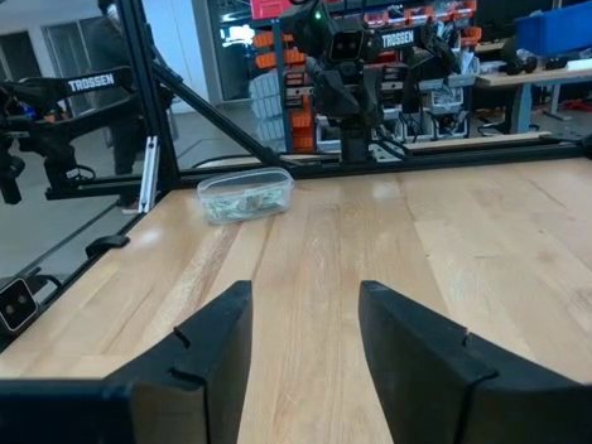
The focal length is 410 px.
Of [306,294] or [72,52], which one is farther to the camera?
[72,52]

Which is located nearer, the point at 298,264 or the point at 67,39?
the point at 298,264

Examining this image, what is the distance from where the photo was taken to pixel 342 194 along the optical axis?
658 millimetres

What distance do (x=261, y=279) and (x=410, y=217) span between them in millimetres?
225

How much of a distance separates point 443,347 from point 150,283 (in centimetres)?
44.2

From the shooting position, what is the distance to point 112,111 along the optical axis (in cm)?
78.6

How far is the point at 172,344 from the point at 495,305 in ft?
1.186

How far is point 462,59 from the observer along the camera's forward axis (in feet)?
6.999

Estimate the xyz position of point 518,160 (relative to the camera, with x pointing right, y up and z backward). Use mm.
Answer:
(367, 101, -707)

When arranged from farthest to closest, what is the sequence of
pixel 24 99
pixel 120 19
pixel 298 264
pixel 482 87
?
pixel 482 87
pixel 24 99
pixel 120 19
pixel 298 264

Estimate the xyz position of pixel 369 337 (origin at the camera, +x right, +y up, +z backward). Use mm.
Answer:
(17, -27, -98)

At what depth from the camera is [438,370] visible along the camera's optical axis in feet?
0.222

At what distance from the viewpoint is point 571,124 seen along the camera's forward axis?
3.263m

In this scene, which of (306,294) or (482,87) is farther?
(482,87)

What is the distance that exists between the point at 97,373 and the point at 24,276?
6.23 inches

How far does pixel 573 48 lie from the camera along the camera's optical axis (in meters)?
2.116

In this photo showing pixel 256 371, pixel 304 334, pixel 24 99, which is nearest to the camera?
pixel 256 371

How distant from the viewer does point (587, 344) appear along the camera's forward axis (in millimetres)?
316

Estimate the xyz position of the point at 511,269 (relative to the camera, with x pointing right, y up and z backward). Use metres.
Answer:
(0.211, -0.047, -0.416)

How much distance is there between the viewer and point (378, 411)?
277 mm

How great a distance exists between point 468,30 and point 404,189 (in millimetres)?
1885

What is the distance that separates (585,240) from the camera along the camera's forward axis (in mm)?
455
